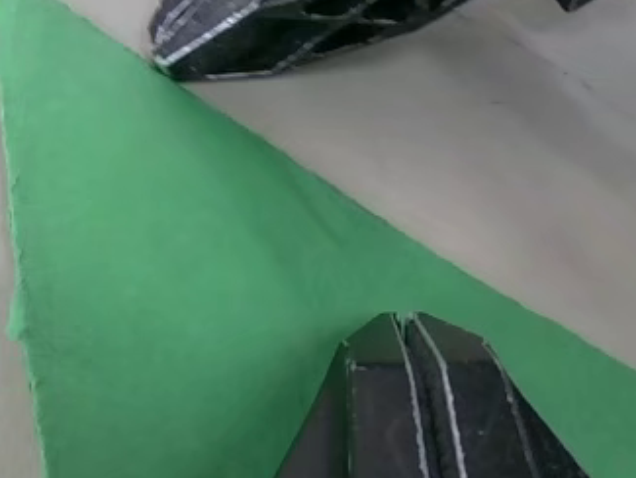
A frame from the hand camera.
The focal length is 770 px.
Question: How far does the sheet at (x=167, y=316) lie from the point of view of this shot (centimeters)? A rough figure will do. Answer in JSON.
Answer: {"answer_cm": 9}

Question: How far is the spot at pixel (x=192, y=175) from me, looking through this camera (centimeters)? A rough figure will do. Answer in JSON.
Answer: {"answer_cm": 10}

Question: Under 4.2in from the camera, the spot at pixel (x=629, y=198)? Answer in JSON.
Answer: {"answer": false}

